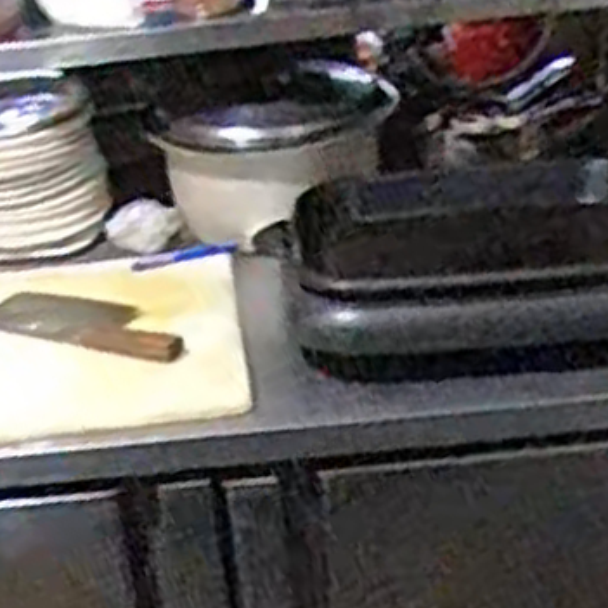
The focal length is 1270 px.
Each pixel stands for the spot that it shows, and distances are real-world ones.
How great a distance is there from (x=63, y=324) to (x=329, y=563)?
0.401 meters

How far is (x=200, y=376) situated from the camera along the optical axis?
136.2 centimetres

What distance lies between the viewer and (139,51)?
4.879 ft

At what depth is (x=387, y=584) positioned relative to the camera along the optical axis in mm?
1372

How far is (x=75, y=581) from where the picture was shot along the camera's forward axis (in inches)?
52.05

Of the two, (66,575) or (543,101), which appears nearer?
(66,575)

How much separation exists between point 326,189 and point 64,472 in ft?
1.653

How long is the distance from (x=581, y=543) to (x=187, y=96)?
2.369ft

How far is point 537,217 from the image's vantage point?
1562 mm

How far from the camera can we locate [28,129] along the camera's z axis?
1573 millimetres

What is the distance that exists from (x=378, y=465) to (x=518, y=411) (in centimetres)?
14.7

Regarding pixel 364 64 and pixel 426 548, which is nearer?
pixel 426 548

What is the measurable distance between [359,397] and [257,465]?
12.3cm

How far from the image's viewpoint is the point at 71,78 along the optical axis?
1.552 meters

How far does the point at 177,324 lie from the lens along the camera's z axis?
56.25 inches

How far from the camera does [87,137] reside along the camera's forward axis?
162.6 cm

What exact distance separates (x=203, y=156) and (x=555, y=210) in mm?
430

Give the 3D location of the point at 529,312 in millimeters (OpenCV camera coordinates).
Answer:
(226, 9, 1297)

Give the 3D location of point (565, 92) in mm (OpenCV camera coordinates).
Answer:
(335, -271, 1683)

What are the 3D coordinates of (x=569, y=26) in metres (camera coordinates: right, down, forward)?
(0.324, -0.339, 1.612)

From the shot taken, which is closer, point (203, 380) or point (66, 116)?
point (203, 380)
